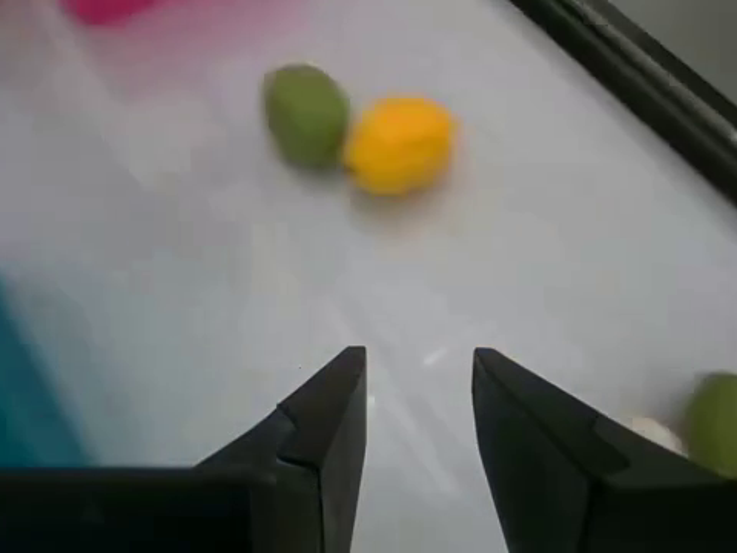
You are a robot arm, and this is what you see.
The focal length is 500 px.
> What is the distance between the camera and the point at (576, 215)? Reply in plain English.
It's 29.5 cm away.
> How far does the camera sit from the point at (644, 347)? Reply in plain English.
Around 26.2 cm.
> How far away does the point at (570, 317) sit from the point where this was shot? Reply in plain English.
Depth: 26.9 cm.
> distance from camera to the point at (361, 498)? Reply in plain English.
Around 23.3 cm.
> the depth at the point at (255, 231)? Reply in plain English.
Depth: 29.1 cm.
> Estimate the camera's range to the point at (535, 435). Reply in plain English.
Approximately 7.5 cm.
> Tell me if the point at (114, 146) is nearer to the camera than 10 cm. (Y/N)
N.
